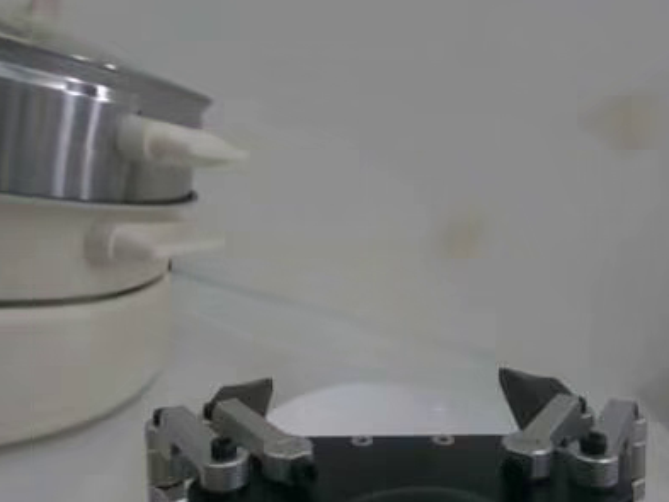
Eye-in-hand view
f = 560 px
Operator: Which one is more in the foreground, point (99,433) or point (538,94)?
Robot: The closer one is point (99,433).
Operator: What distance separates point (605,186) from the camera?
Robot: It's roughly 25.4 inches from the lens.
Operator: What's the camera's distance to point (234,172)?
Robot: Depth: 28.0 inches.
